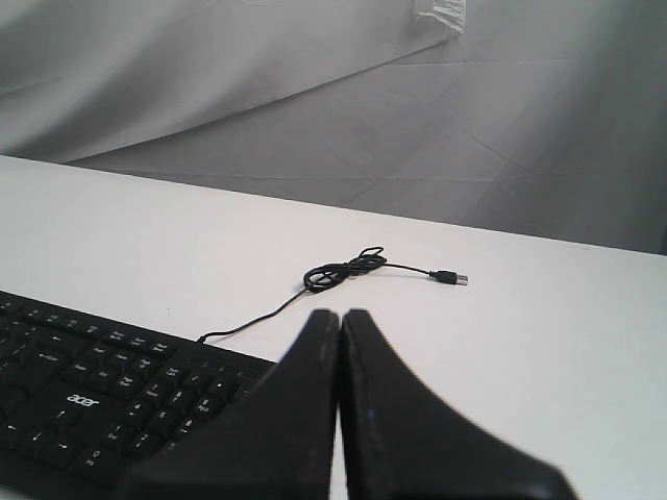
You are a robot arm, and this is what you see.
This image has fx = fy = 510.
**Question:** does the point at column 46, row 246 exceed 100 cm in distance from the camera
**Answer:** No.

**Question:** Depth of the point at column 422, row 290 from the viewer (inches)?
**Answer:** It's 21.1 in away.

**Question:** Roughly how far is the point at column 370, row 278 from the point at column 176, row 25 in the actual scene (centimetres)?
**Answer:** Approximately 86.0 cm.

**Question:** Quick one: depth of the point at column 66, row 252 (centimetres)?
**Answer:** Roughly 55.7 cm.

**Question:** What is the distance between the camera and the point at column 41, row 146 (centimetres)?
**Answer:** Approximately 133.1 cm.

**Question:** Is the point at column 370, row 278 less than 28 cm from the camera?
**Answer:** No.

